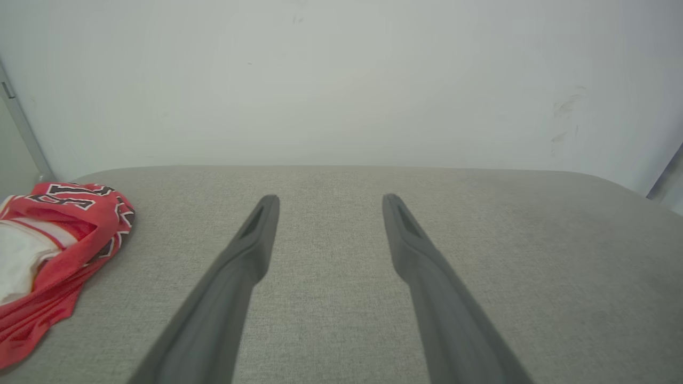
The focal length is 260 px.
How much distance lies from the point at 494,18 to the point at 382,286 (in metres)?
0.656

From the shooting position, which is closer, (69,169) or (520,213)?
(520,213)

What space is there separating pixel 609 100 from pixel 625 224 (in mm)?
552

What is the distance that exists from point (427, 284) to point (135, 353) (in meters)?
0.230

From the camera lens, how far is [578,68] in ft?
2.111

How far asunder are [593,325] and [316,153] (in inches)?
22.92

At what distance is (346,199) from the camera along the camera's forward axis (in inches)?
14.69

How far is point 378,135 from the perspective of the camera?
67.3 centimetres

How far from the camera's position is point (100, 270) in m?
0.240

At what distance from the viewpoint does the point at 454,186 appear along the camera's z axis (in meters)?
0.436

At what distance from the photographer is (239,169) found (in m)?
0.460

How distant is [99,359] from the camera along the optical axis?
17.6 cm

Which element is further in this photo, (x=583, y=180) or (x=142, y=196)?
(x=583, y=180)

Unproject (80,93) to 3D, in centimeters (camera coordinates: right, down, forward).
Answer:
(-58.3, -20.5, 55.5)

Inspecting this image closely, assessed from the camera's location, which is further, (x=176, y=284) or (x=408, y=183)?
(x=408, y=183)

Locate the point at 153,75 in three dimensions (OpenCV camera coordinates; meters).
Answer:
(-0.409, -0.239, 0.556)

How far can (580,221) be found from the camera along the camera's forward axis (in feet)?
1.198

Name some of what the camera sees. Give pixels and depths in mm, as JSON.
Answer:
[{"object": "garment", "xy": [54, 251], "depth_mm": 211}]
